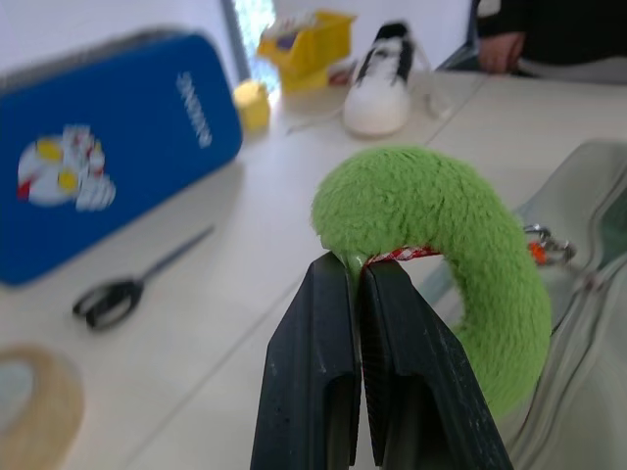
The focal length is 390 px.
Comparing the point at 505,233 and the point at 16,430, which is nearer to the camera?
the point at 505,233

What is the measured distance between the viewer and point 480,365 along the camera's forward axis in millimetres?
92

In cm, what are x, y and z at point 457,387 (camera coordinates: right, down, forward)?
(2.2, 2.4, 6.0)

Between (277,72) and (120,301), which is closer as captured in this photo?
(120,301)

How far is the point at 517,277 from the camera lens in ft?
0.29

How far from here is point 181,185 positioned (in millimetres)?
518

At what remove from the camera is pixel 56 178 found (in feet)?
1.32

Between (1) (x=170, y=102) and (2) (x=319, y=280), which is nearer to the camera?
(2) (x=319, y=280)

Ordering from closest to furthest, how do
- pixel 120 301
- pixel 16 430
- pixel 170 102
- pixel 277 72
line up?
pixel 16 430 < pixel 120 301 < pixel 170 102 < pixel 277 72

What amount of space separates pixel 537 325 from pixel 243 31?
3.364ft

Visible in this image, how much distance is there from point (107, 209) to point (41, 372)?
222 mm

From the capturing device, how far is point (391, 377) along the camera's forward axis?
0.203ft

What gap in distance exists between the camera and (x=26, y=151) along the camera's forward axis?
37.5cm

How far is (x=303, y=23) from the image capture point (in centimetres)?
68.8

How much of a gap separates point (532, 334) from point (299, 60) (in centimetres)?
70.1

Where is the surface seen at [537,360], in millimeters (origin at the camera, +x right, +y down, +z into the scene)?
(53, 30, 91)

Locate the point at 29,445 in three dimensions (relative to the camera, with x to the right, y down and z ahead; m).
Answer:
(-0.191, 0.141, 0.258)

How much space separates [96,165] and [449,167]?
1.443 ft

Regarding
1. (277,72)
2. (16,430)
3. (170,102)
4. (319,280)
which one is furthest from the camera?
(277,72)

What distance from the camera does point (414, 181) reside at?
3.38 inches

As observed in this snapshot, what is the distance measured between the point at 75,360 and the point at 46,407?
0.225ft

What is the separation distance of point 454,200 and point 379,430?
0.05m

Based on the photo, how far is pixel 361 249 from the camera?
0.09 meters
